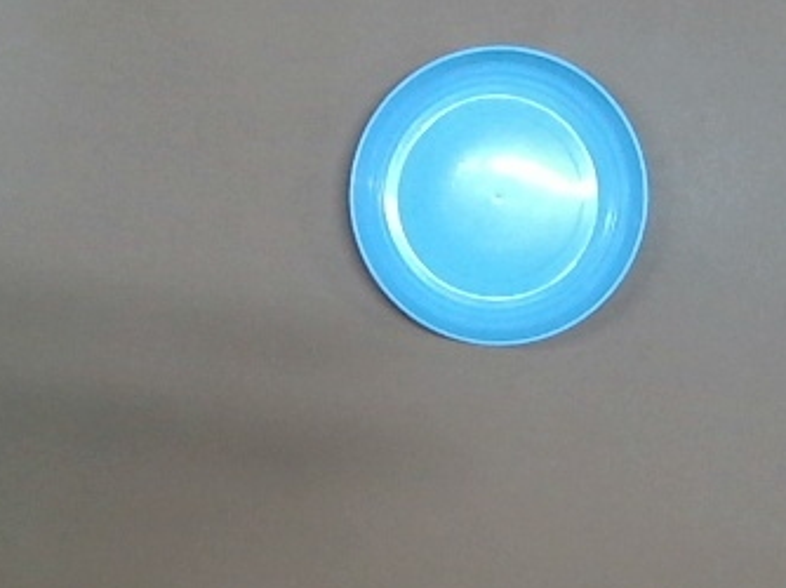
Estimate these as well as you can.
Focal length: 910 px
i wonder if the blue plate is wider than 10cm Yes.
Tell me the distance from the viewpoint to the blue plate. 62.4cm.
